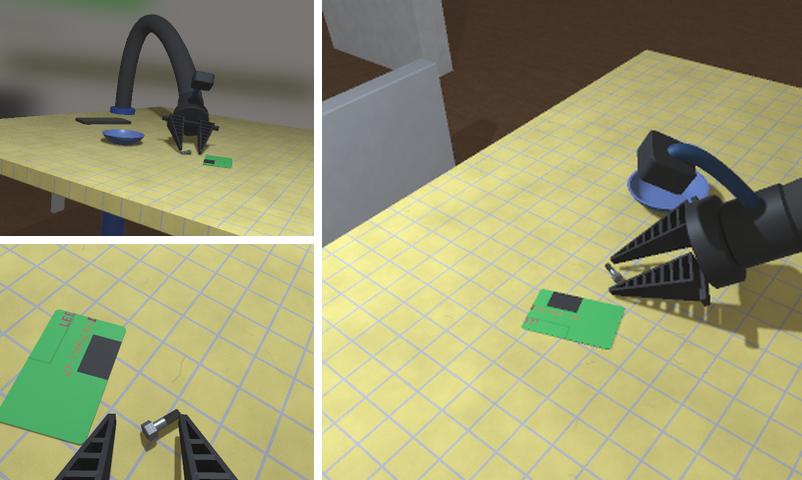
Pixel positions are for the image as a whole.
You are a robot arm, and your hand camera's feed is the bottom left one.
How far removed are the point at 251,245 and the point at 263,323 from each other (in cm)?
9.6

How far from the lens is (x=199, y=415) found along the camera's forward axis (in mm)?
145

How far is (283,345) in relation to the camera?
0.183 meters

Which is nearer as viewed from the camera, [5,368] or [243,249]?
[5,368]

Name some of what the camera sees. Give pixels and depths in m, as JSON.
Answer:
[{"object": "bolt", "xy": [159, 424], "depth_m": 0.131}, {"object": "card", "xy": [64, 377], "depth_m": 0.143}]

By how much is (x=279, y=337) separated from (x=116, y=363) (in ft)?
0.416

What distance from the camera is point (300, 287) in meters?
0.218

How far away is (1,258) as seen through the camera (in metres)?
0.185

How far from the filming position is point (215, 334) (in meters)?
0.179

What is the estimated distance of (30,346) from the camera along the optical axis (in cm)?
15.1

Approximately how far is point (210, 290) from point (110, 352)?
103 millimetres

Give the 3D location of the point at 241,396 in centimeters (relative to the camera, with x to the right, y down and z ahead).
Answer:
(5.6, 2.3, 15.6)

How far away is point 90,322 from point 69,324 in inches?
0.59

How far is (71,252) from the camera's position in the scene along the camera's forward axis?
0.657 feet

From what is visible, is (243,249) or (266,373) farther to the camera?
(243,249)

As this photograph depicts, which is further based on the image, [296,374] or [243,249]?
[243,249]

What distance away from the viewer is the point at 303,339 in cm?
18.9

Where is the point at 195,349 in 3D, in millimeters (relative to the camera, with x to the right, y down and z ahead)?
(28, -9, 169)
